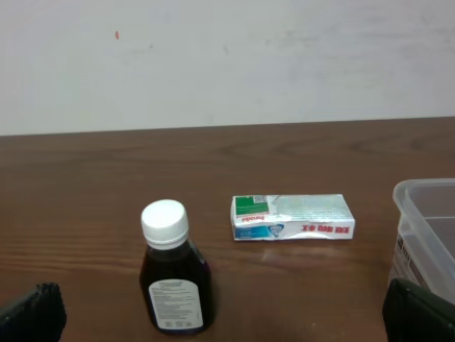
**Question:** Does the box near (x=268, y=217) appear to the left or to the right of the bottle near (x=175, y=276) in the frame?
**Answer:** right

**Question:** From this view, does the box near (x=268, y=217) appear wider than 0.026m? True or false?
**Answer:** True

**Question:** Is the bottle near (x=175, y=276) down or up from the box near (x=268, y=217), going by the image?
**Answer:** down

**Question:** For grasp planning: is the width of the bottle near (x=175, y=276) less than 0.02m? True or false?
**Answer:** False

